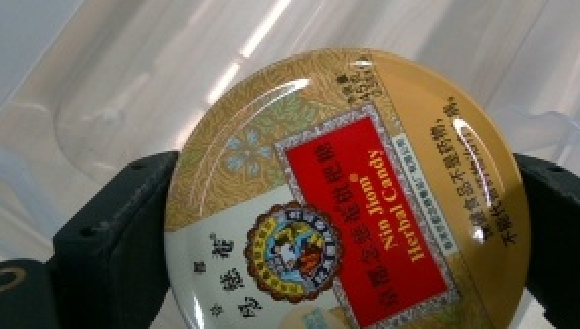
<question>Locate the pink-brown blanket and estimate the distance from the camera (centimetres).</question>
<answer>Not found.</answer>
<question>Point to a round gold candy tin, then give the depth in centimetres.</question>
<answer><348, 229>, 8 cm</answer>
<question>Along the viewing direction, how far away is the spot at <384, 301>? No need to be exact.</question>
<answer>About 8 cm.</answer>
